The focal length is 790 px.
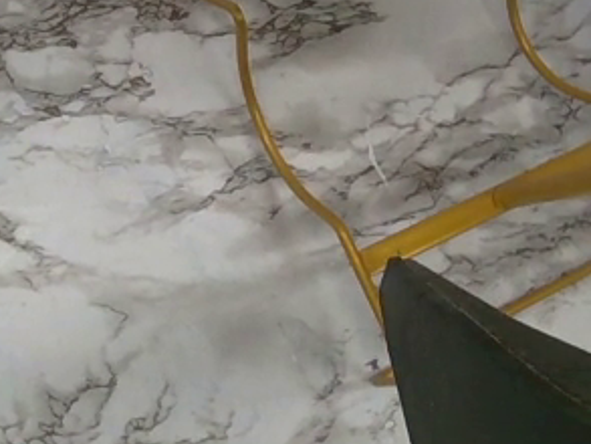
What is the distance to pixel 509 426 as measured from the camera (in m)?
0.100

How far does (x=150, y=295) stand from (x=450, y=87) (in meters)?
0.182

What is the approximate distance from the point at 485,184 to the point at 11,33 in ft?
0.787

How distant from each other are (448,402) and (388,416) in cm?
26.9

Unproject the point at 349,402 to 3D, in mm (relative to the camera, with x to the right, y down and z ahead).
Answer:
(24, 83, 376)

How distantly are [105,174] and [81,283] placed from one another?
5.0 centimetres

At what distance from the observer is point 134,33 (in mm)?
361

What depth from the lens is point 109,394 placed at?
34.4cm

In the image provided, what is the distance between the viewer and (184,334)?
0.356 metres

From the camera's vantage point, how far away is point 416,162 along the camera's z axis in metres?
0.397

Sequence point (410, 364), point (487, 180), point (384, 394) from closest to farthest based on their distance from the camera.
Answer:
point (410, 364) → point (384, 394) → point (487, 180)

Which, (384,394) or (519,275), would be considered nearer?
(384,394)

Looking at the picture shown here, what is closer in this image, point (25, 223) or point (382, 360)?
point (25, 223)

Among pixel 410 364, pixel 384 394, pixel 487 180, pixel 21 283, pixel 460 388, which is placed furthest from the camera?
pixel 487 180

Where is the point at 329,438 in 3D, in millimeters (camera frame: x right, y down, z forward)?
(15, 98, 372)

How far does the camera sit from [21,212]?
339 millimetres

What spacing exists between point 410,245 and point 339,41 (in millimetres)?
113

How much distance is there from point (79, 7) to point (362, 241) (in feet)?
0.567

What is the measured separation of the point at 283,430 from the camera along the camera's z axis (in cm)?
36.6

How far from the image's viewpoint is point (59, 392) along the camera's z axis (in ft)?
1.107

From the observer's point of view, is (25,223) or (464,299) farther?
(25,223)

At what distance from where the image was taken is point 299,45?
0.385 m

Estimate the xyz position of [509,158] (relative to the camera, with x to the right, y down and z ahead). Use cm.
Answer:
(10.5, -3.2, 41.2)
